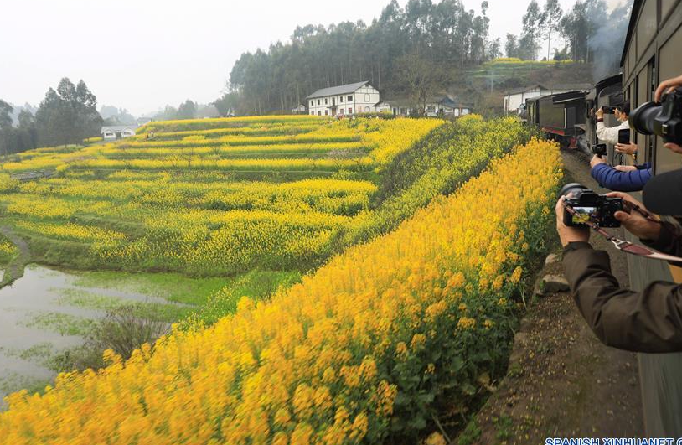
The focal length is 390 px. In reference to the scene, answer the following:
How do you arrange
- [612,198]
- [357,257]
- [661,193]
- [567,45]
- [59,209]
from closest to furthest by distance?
[661,193], [612,198], [357,257], [59,209], [567,45]

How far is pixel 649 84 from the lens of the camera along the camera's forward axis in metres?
3.37

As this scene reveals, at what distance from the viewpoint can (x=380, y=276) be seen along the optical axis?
408 cm

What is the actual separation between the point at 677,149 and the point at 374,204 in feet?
47.6

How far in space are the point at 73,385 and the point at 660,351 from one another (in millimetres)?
3745

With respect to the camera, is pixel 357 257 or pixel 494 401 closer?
pixel 494 401

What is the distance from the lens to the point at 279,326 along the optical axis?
340cm

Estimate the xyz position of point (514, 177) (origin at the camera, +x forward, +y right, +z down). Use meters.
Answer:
(7.28, 3.24, -0.85)

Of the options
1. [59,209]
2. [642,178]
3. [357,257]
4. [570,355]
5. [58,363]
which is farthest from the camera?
[59,209]

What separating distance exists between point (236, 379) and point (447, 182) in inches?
359

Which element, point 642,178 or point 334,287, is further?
point 334,287

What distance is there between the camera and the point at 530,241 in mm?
5640

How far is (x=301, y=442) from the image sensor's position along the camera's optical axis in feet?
7.25

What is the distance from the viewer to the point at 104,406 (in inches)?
103

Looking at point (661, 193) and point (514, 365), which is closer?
point (661, 193)

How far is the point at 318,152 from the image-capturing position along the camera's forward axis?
24468mm

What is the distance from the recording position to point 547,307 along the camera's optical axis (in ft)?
14.5

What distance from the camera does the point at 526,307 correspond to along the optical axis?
4.63 metres

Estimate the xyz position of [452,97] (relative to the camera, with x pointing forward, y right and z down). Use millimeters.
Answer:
(52605, 14986, -16867)

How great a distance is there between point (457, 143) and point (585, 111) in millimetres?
4726

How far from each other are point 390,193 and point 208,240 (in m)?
7.42

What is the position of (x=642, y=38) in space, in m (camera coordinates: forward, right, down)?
(3.95, 3.05, -1.87)

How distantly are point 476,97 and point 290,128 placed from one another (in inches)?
1205
